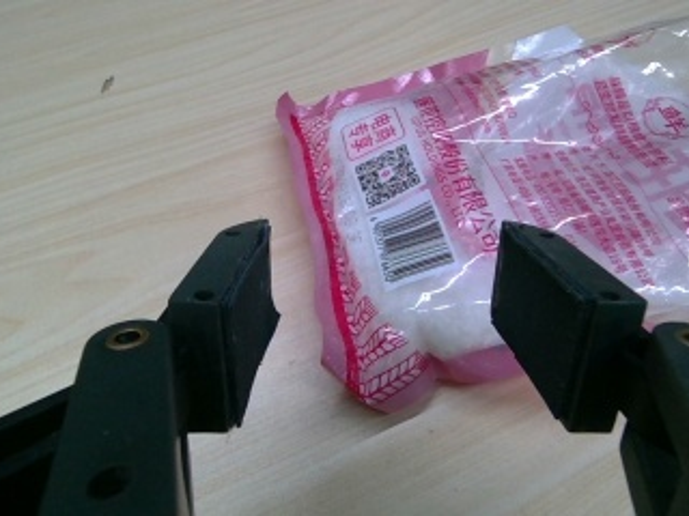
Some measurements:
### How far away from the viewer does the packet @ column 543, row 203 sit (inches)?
5.9

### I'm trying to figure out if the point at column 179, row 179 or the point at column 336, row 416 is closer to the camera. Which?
point at column 336, row 416

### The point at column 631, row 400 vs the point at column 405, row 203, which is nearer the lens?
point at column 631, row 400

